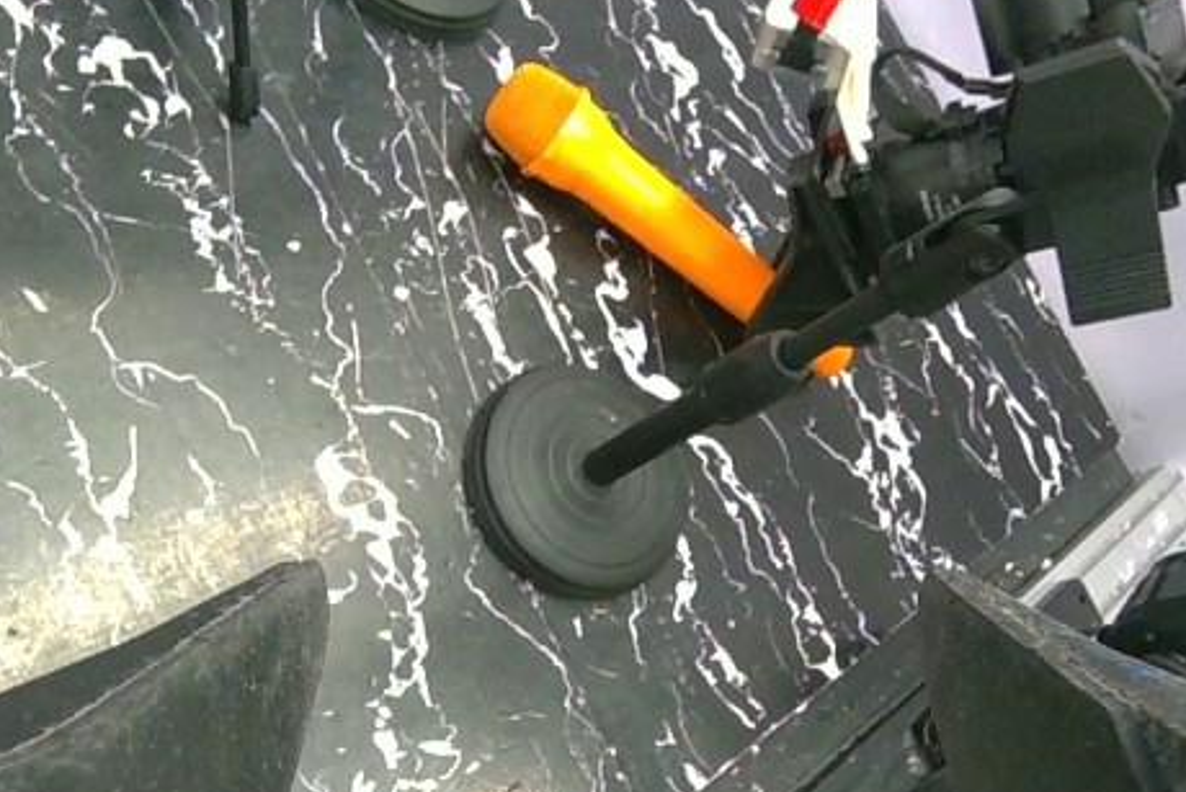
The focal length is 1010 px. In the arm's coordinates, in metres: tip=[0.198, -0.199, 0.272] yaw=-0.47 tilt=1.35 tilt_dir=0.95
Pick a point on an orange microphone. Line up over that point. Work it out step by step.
Orange microphone: at (545, 122)
Spot straight below the gripper: (201, 781)
Gap right in the image ≈ 0.090 m
Gap up in the image ≈ 0.297 m
Image right, in the arm's axes = (cos(yaw), sin(yaw)) = (cos(-0.47), sin(-0.47)) = (0.892, -0.453)
Image up, in the arm's axes = (-sin(yaw), cos(yaw)) = (0.453, 0.892)
Move = gap right × image right + gap up × image up = 0.090 × (0.892, -0.453) + 0.297 × (0.453, 0.892) = (0.215, 0.224) m
Target = tip + move = (0.198, -0.199) + (0.215, 0.224) = (0.413, 0.025) m
Distance to move = √(0.215² + 0.224²) = 0.310 m
Lined up before moving (within 0.02 m)? 0.310 ≥ 0.02, so no
